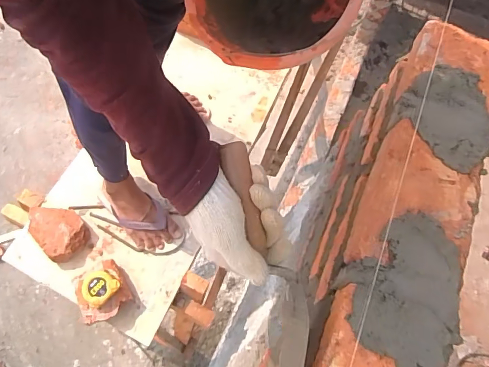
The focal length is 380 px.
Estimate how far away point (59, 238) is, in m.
0.867
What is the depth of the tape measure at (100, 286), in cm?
79.5
